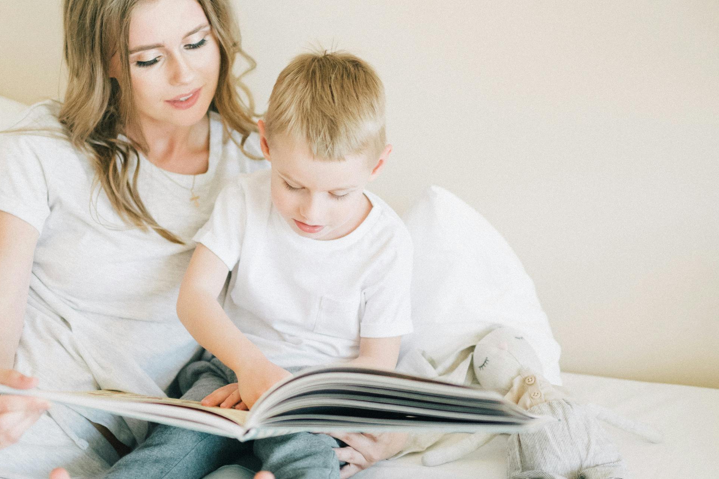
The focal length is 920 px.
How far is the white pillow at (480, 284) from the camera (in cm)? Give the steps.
Edge pixels: (441, 188), (441, 376)
Real size ~ 28.8 cm
Apparent size = 376 - 188 = 188 px
Distance = focal length * real size / apparent size = 920 * 28.8 / 188 = 140.9 cm
